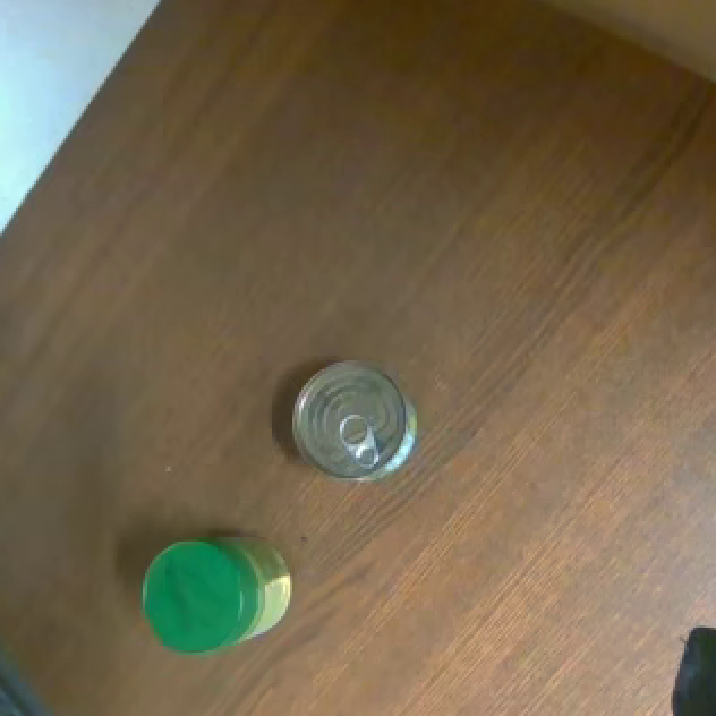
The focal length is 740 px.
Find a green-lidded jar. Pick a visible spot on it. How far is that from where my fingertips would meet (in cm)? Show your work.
Where the fingertips would meet: pixel (300, 668), depth ≈ 9.5 cm
Green-lidded jar: pixel (220, 583), depth ≈ 42.2 cm
Forward = object depth - fingertip depth = 42.2 - 9.5 = 32.7 cm
Right of the fingertips ≈ -4.6 cm
Down from the fingertips ≈ 7.1 cm
Distance = √(forward² + right² + down²) = √(32.7² + (-4.6)² + 7.1²) = 33.8 cm
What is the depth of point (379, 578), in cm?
47.7
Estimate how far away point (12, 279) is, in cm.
61.3
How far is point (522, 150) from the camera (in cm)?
48.4
